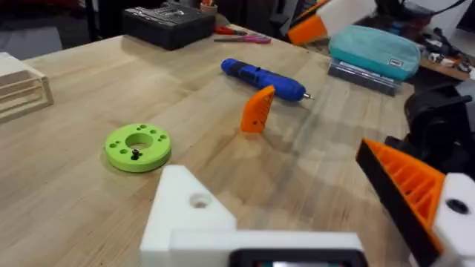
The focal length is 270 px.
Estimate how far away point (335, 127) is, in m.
0.550
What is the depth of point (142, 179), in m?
0.357
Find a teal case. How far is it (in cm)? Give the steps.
Pixel: (365, 47)
Opposite edges: (368, 70), (382, 31)
Size in the image = sqrt((382 - 368)^2 + (70 - 31)^2) = 41 px
Actual size ≈ 11.6 cm
Distance = focal length * actual size / size in the image = 270 * 11.6 / 41 = 76.4 cm
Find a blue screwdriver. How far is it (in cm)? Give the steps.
Pixel: (291, 91)
Opposite edges: (223, 62), (312, 99)
Size in the image = sqrt((312 - 223)^2 + (99 - 62)^2) = 96 px
Actual size ≈ 22.2 cm
Distance = focal length * actual size / size in the image = 270 * 22.2 / 96 = 62.4 cm
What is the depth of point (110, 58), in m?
0.612
